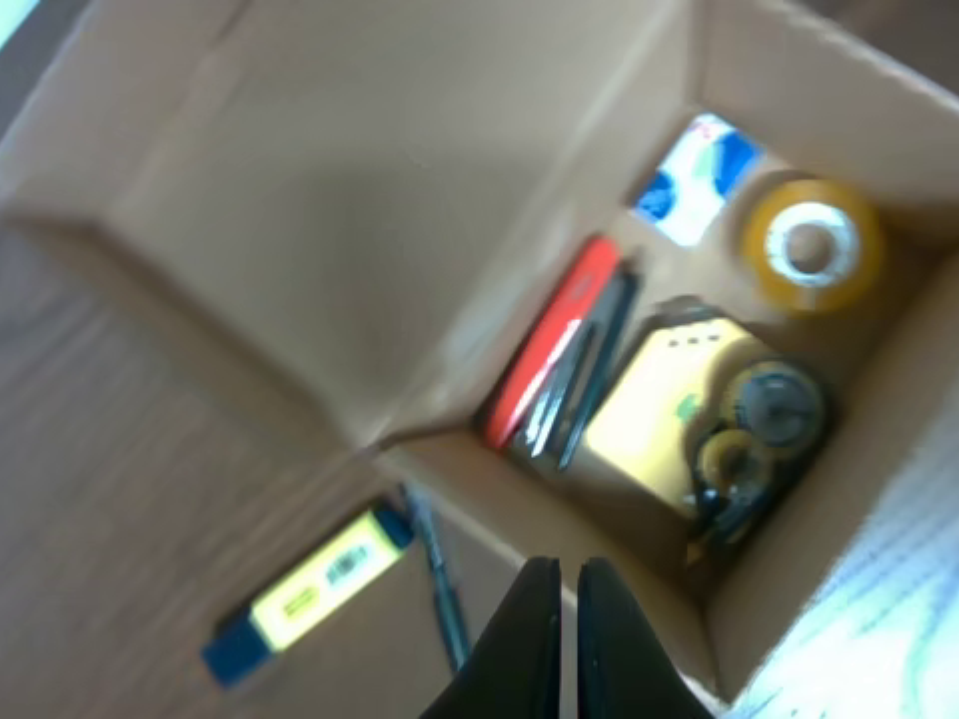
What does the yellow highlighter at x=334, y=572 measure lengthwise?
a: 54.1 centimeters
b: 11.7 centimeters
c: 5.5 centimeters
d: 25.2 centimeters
b

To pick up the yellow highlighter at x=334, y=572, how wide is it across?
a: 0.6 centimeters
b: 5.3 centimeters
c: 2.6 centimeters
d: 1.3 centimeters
c

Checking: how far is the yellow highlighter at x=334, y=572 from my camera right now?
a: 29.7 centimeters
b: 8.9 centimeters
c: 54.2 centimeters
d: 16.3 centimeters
a

